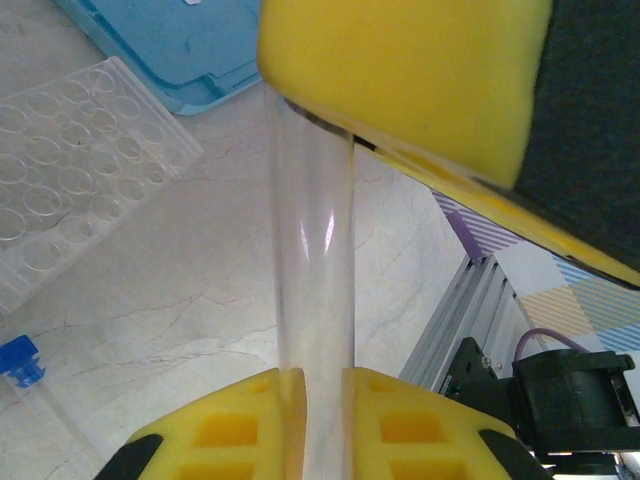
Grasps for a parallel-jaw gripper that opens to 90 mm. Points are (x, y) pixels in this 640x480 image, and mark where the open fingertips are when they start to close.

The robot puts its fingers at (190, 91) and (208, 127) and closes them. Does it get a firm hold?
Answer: Yes

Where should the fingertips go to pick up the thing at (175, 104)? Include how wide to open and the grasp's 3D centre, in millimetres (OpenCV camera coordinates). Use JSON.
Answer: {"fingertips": [[192, 93], [207, 125]], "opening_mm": 27, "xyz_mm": [-87, -100, 298]}

